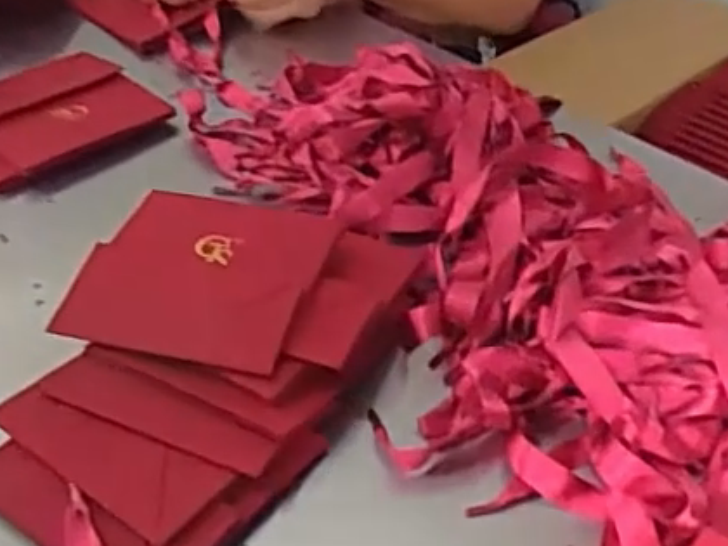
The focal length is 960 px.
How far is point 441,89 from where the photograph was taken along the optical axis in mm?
739

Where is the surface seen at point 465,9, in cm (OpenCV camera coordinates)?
(11.2, -28.9, 106.1)

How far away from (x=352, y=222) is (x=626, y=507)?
29.0 cm

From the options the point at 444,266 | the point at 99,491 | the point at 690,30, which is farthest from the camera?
the point at 690,30

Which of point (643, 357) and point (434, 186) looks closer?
point (643, 357)

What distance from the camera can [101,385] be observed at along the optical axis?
0.56 m

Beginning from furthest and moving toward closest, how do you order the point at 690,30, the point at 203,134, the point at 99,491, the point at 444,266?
the point at 690,30 → the point at 203,134 → the point at 444,266 → the point at 99,491

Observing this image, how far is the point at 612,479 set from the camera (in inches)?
20.20

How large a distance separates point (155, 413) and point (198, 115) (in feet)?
1.13

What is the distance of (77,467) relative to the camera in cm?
53.1

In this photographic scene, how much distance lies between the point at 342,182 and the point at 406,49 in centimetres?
16.5

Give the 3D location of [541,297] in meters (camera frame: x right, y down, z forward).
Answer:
(0.113, 0.015, 0.608)

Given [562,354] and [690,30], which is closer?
[562,354]

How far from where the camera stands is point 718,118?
3.149ft

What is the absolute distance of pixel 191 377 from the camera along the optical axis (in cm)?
56.2

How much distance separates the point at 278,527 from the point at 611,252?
0.28 metres

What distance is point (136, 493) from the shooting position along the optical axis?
20.34 inches

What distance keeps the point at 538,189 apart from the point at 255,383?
0.27m

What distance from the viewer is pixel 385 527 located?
526 millimetres

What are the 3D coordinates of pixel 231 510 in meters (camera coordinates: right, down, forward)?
(-0.069, 0.124, 0.508)

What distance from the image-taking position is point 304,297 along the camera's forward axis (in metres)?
0.59

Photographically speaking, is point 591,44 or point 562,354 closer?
point 562,354

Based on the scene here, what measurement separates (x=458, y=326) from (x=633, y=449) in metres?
0.14
